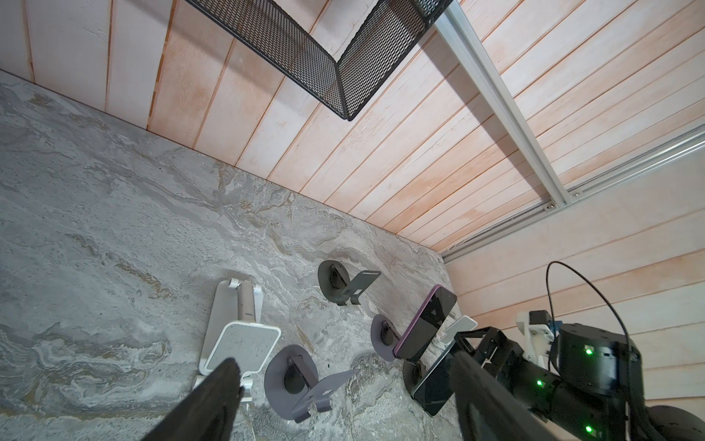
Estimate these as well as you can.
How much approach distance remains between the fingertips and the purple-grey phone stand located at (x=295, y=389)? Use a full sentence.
The fingertips would draw level with the purple-grey phone stand located at (x=295, y=389) after a forward move of 15.6 cm.
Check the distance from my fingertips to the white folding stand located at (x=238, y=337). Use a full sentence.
The distance from the fingertips to the white folding stand located at (x=238, y=337) is 22.2 cm.
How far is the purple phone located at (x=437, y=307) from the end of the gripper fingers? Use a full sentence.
Measured from the fingertips, the purple phone located at (x=437, y=307) is 40.6 cm away.
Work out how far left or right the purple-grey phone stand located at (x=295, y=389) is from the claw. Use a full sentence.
Compared with the fingertips, the purple-grey phone stand located at (x=295, y=389) sits off to the side by 6.8 cm to the left.
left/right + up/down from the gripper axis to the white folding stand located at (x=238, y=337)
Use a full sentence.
To center the white folding stand located at (x=238, y=337) on the tool axis, the gripper moves 11.5 cm to the left and 13.5 cm down.
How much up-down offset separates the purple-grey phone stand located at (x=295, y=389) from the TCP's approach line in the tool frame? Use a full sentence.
In the wrist camera image, the vertical offset of the purple-grey phone stand located at (x=295, y=389) from the gripper's pointing line is 26.0 cm down.
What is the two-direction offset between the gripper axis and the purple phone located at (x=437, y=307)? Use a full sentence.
The sideways and vertical offset from the gripper's axis to the purple phone located at (x=437, y=307) is 17.3 cm to the right and 23.7 cm down.
